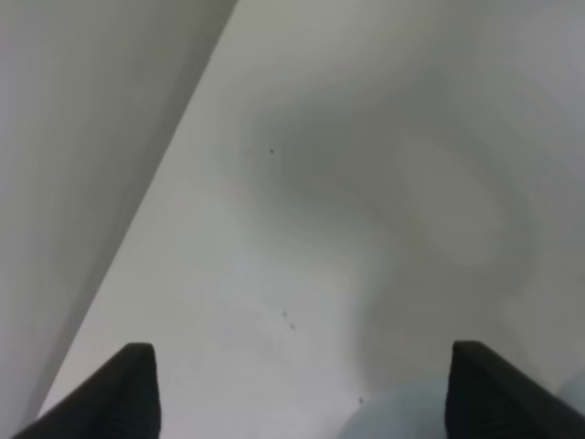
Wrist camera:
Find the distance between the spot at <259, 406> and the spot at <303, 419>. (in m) About 0.024 m, straight-line.
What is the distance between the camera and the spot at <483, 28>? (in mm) It's roughly 186 mm from the lens.
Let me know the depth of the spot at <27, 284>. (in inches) 14.1 in from the camera.
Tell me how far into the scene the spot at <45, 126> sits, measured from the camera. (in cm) 31.9 cm, roughly.
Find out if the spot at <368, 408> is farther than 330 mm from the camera No.
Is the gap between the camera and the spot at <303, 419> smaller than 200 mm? No.
